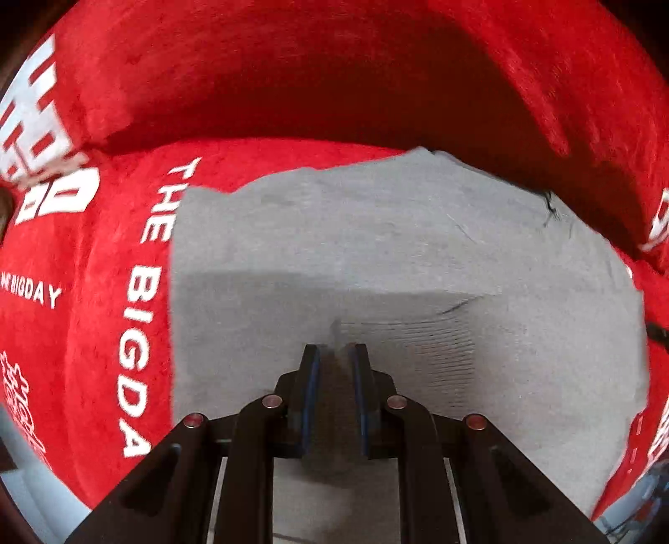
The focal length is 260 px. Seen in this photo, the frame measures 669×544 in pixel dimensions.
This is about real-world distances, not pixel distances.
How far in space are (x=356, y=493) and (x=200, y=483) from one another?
0.10 m

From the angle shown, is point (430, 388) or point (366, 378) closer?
point (366, 378)

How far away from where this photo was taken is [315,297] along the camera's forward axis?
157 millimetres

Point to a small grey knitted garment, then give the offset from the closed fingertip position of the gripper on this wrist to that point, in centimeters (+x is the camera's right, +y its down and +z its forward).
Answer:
(376, 260), offset (2.8, -4.9, 3.4)

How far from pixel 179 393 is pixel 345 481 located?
113 millimetres

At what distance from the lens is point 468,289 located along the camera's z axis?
0.529 feet

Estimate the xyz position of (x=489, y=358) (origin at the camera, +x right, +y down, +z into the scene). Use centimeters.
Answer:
(10.3, 5.0, 14.3)

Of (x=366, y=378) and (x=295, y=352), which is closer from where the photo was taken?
(x=366, y=378)

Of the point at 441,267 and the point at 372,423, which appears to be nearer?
the point at 372,423

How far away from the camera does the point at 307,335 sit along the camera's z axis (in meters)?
0.15

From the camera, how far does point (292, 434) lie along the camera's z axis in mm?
71

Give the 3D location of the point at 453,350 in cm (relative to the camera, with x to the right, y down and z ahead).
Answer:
(7.5, 4.3, 14.6)

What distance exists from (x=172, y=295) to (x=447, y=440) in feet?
0.59

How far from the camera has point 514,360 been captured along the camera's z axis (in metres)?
0.14

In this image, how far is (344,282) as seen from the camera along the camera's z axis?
160 mm

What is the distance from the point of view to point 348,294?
15.8 cm

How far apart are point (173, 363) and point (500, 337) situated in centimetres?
22.1

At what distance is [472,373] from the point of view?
139 mm

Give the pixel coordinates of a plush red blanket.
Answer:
[286, 155]
